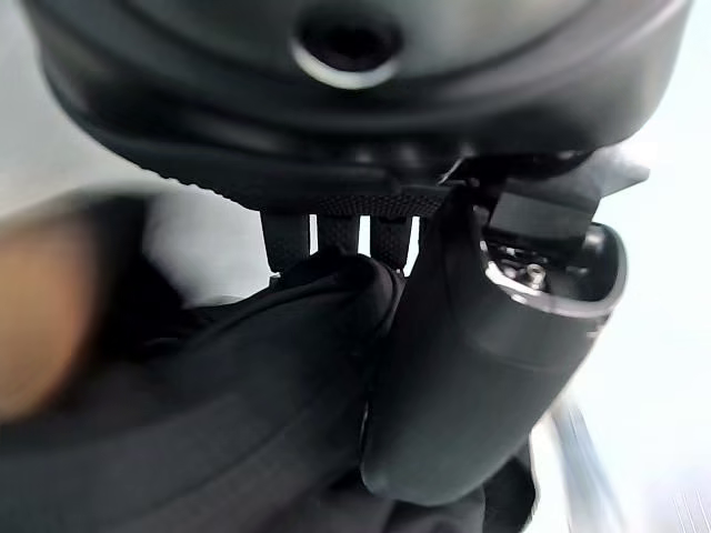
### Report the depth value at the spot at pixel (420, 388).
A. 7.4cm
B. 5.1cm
A

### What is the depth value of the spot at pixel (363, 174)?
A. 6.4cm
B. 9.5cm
A

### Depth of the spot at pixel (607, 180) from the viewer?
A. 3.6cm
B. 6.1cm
B

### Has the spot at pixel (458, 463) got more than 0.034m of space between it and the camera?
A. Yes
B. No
A

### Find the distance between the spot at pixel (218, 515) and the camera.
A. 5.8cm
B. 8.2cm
B

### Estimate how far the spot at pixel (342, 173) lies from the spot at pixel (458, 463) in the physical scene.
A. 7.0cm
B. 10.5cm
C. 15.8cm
A

